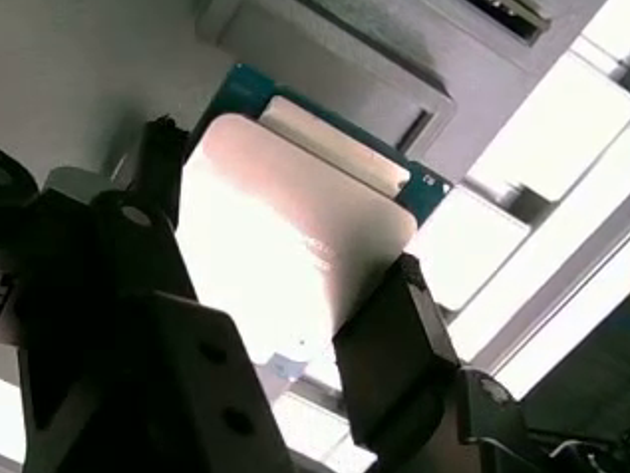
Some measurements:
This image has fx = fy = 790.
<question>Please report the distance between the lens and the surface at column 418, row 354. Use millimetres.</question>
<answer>About 133 mm from the camera.</answer>
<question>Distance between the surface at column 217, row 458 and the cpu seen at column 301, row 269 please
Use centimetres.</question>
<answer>About 7.7 cm, straight-line.</answer>
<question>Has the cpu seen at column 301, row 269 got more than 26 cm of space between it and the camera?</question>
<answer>No.</answer>
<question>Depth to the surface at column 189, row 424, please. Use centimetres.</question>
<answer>The camera is 7.4 cm from the surface at column 189, row 424.</answer>
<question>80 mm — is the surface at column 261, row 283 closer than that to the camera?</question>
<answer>No.</answer>
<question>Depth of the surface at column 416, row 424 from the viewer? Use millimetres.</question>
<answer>126 mm, roughly.</answer>
